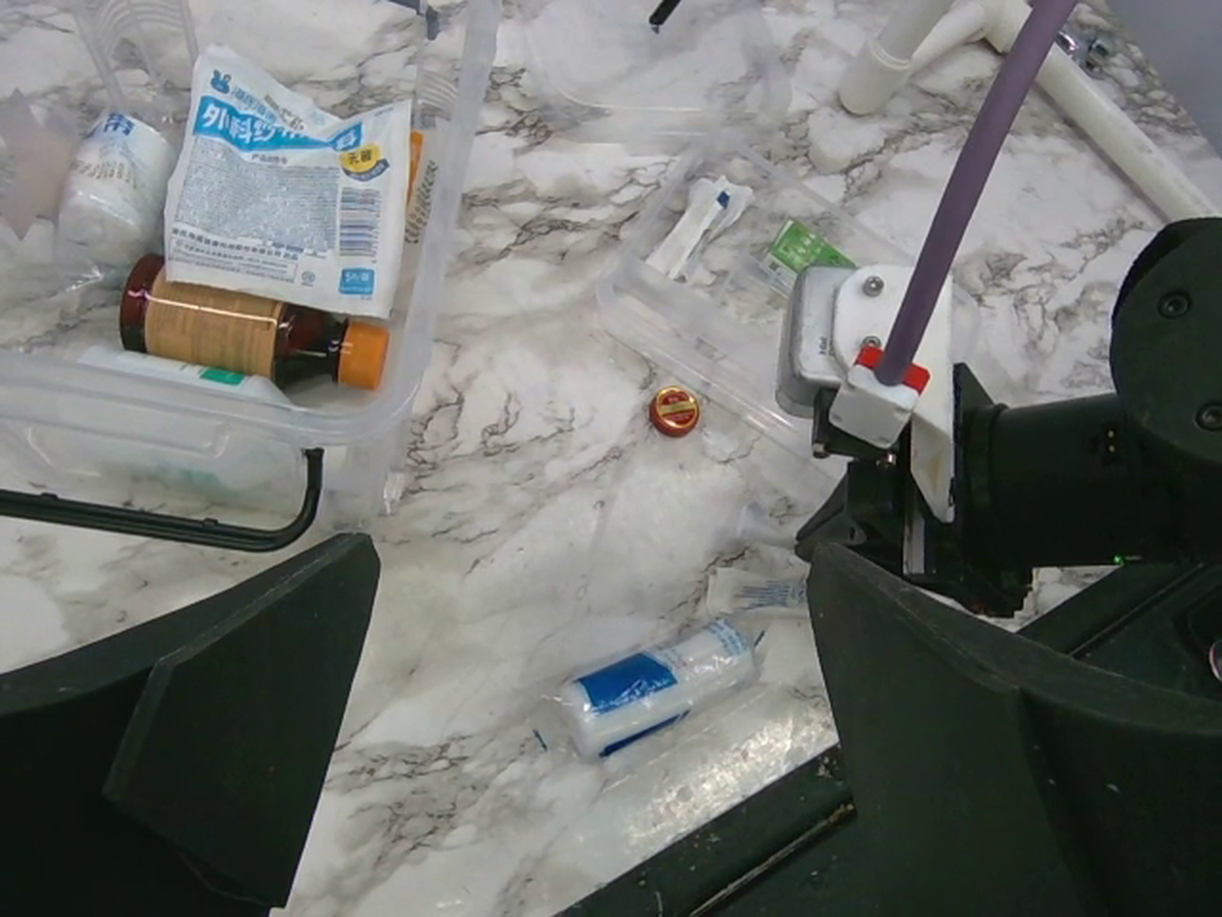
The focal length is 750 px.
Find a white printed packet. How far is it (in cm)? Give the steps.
Position in the image: (287, 201)
Edges: (180, 159), (405, 203)
Apparent size = sqrt((405 - 180)^2 + (203 - 159)^2) = 229 px
True size ≈ 8.7 cm
Distance = focal length * true size / apparent size = 750 * 8.7 / 229 = 28.5 cm
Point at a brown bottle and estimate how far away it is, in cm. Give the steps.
Position in the image: (256, 335)
Edges: (240, 371), (264, 296)
Apparent size = sqrt((264 - 240)^2 + (371 - 296)^2) = 79 px
True size ≈ 3.2 cm
Distance = focal length * true size / apparent size = 750 * 3.2 / 79 = 30.4 cm
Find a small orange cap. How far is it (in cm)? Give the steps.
Position in the image: (363, 358)
Edges: (356, 387), (369, 325)
Apparent size = sqrt((369 - 356)^2 + (387 - 325)^2) = 63 px
True size ≈ 2.7 cm
Distance = focal length * true size / apparent size = 750 * 2.7 / 63 = 32.1 cm
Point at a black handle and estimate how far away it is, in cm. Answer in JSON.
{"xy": [44, 507], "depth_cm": 23.1}
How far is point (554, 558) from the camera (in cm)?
34.8
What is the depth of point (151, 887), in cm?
7.9
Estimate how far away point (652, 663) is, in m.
0.316
